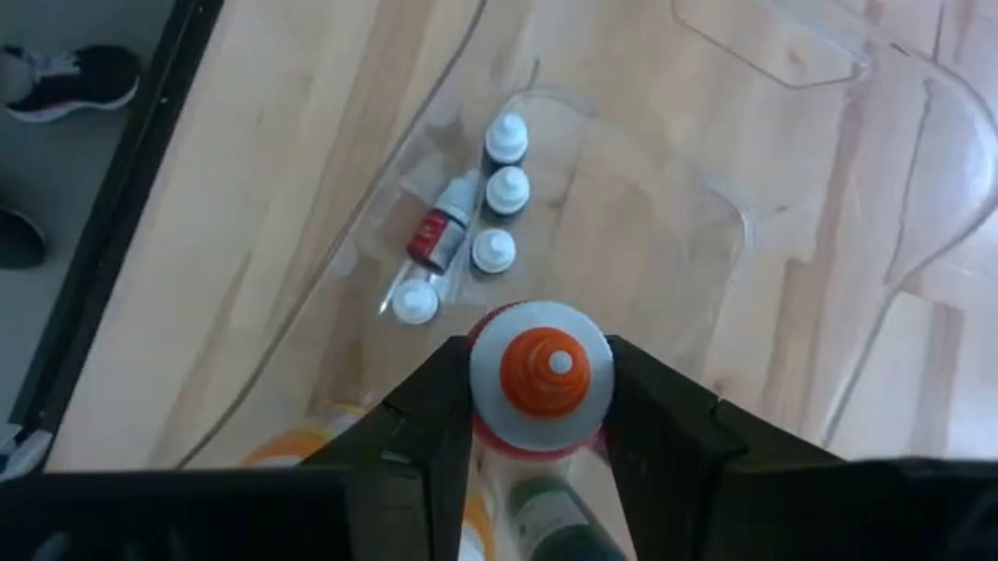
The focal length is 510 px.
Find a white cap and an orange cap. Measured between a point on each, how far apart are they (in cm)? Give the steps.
White cap: pixel (414, 296), depth ~ 19.7 cm
Orange cap: pixel (546, 363), depth ~ 8.6 cm
Gap in the image plane ~ 4.1 cm
Depth gap = 19.7 - 8.6 = 11.1 cm
Distance = sqrt(gap in the image plane**2 + depth gap**2) = sqrt(4.1**2 + 11.1**2) = 11.8 cm
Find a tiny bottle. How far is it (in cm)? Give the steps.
Position in the image: (442, 232)
Opposite edges: (421, 266), (478, 172)
Apparent size = sqrt((478 - 421)**2 + (266 - 172)**2) = 110 px
True size ~ 5.1 cm
Distance from the camera = focal length * true size / apparent size = 510 * 5.1 / 110 = 23.6 cm
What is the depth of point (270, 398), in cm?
22.7
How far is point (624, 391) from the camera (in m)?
0.091
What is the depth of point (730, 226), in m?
0.256
